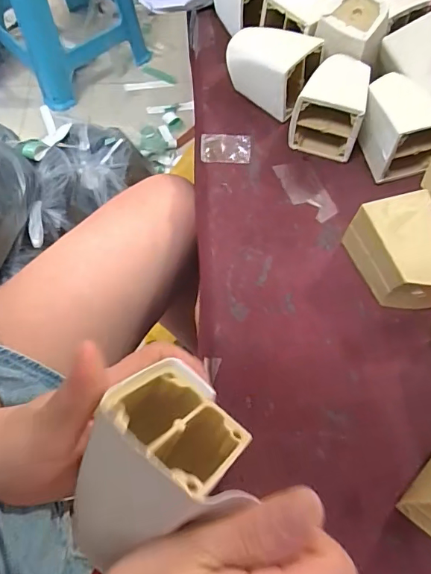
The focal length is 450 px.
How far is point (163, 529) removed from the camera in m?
0.188

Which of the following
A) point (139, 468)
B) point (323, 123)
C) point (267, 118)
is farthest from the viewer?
point (267, 118)

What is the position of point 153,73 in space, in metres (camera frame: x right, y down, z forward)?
(-0.196, -0.680, 1.431)

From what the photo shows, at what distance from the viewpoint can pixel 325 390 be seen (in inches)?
12.57

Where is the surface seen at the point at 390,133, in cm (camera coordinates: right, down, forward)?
(13.8, -12.1, 35.5)

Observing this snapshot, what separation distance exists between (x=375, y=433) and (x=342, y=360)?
0.176 feet

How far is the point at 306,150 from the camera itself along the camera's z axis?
41.5cm

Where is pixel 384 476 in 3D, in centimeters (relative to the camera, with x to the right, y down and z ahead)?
(11.2, 12.5, 29.7)

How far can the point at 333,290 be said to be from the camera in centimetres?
35.2

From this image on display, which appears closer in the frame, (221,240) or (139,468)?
(139,468)

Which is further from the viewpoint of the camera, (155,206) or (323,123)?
(155,206)

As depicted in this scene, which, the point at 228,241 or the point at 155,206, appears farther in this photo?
the point at 155,206

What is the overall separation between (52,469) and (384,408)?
0.221 meters

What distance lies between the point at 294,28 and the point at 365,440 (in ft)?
1.187

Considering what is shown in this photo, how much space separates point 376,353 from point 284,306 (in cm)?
7.6

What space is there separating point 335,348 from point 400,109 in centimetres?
20.0

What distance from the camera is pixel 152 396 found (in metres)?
0.228

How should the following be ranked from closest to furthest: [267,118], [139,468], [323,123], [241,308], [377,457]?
[139,468] → [377,457] → [241,308] → [323,123] → [267,118]

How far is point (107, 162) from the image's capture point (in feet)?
3.495

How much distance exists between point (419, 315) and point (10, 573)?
1.177 feet

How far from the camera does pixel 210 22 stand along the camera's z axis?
19.32 inches

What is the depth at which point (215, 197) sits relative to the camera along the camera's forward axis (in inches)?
15.66

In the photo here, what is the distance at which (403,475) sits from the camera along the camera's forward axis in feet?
0.978
